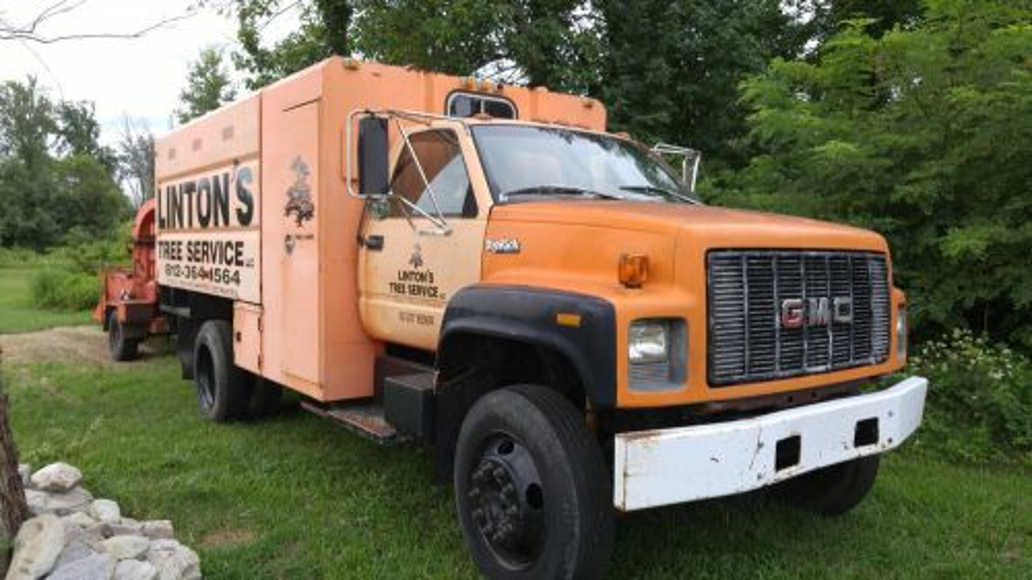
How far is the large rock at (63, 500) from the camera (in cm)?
485.2
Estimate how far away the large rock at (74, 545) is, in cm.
407.8
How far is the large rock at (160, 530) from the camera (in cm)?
466.4
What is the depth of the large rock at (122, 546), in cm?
419.7
